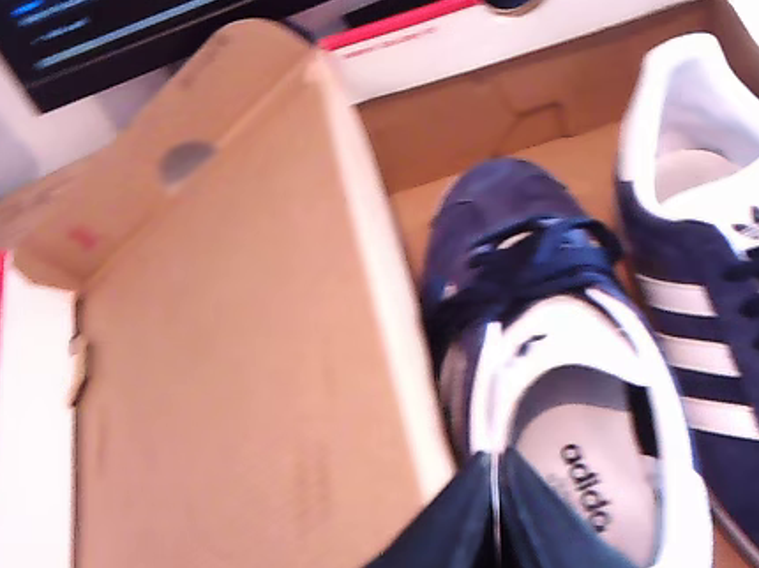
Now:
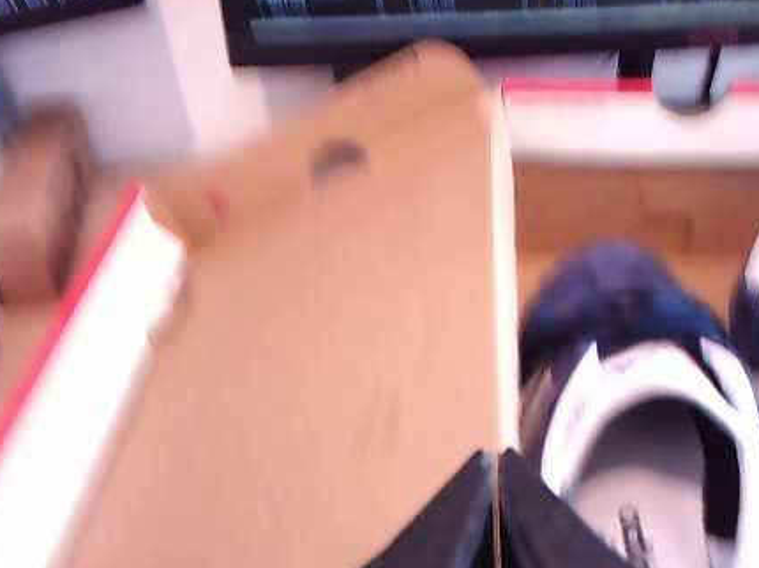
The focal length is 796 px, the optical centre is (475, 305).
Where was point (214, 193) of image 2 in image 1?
[80, 232]
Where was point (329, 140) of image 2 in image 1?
[171, 148]
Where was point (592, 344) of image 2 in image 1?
[490, 323]
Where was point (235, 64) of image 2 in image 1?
[43, 110]
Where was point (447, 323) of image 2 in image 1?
[345, 364]
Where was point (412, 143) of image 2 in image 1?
[256, 133]
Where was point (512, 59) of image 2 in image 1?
[328, 0]
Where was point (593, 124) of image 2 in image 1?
[432, 53]
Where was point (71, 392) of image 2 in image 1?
[23, 507]
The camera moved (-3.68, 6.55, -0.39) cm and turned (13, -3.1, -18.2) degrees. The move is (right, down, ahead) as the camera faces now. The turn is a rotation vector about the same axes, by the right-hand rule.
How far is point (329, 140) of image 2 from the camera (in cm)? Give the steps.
In image 1: (171, 148)
Lens distortion: small
Without the rotation = (171, 148) rotated by (-13, 3.1, 18.2) degrees = (260, 253)
Shift in y = 253 - 140 = 113 px
Pixels from centre = 253 - 305 = -52 px
Depth = (focal length * move down - pixels from centre * move ahead) / shift = (796 * 6.55 - (-52) * (-0.39)) / 113 = (5213.8 - 20.28) / 113 = 5193.52 / 113 = 46.0 cm
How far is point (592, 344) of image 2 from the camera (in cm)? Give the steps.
In image 1: (490, 323)
Lens distortion: small
Without the rotation = (490, 323) rotated by (-13, 3.1, 18.2) degrees = (498, 516)
Shift in y = 516 - 344 = 172 px
Pixels from centre = 516 - 305 = 211 px
Depth = (focal length * move down - pixels from centre * move ahead) / shift = (796 * 6.55 - 211 * (-0.39)) / 172 = (5213.8 - (-82.29)) / 172 = 5296.09 / 172 = 30.8 cm
